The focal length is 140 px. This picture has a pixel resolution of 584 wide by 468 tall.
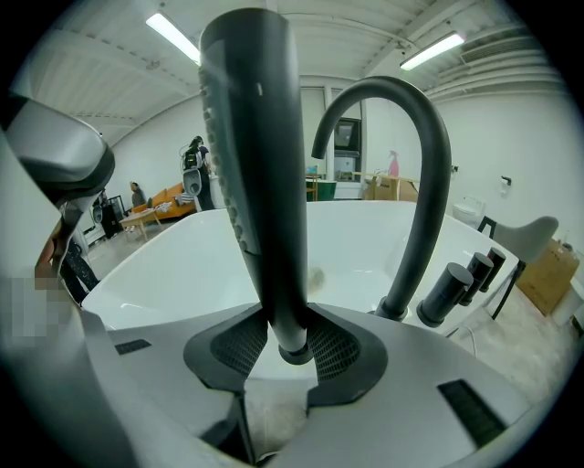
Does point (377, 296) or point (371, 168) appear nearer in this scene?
point (377, 296)

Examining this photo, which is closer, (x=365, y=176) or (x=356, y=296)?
(x=356, y=296)

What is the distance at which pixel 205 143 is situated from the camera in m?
2.328

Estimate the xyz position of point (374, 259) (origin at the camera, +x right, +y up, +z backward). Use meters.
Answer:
(0.545, -0.155, -0.814)

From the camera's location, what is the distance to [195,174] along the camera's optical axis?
5.915 feet

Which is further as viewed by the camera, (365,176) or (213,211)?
(365,176)

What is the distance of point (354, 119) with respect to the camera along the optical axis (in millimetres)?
2310

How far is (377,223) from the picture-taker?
2.471 feet

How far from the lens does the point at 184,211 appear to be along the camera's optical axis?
248.0cm

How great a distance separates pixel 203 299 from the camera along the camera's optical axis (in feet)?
2.019

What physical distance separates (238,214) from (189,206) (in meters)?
3.369

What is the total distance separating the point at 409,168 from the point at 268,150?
400.3cm

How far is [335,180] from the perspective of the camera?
2920 mm

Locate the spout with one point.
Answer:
(424, 183)

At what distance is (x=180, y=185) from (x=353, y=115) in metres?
4.104

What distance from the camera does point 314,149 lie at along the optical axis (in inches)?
8.23

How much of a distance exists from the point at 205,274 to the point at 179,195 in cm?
257.7

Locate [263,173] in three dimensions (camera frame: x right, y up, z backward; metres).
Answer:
(-0.012, 0.027, -0.056)

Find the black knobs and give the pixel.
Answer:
(447, 292)
